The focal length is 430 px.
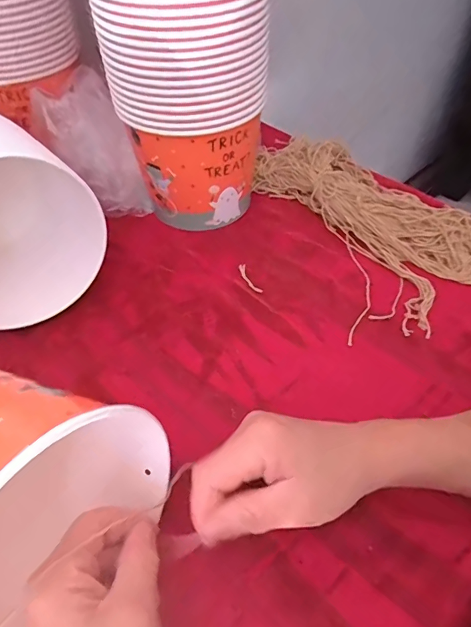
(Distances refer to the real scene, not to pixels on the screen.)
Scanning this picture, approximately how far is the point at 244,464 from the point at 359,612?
0.129 meters

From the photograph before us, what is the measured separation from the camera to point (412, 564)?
11.55 inches

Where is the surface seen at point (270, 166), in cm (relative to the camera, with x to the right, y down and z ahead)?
(4.7, -19.6, 57.6)

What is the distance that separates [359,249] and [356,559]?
0.322 metres

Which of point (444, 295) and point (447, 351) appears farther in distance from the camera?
point (444, 295)

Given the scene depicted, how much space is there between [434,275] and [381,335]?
0.355 feet

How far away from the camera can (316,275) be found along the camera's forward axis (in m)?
0.476

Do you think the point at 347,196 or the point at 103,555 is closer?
the point at 103,555

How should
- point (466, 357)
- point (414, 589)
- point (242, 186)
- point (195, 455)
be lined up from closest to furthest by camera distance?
point (414, 589) → point (195, 455) → point (466, 357) → point (242, 186)

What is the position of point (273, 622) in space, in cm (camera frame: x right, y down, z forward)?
(2.4, 19.4, 27.2)

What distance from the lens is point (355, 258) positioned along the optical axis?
1.622ft

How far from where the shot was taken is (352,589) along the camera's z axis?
0.285m

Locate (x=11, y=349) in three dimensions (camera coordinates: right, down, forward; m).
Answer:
(-0.211, 0.034, 0.409)

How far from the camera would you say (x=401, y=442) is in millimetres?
264

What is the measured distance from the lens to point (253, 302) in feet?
1.470

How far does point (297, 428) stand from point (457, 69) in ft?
5.558

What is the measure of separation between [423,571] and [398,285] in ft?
0.890

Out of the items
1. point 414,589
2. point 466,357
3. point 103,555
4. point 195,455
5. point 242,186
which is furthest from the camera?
point 242,186

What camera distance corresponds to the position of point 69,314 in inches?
17.33

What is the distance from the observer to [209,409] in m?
0.374

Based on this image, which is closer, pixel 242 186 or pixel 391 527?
pixel 391 527

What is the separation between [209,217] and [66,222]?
165mm

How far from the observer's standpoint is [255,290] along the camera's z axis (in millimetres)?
462
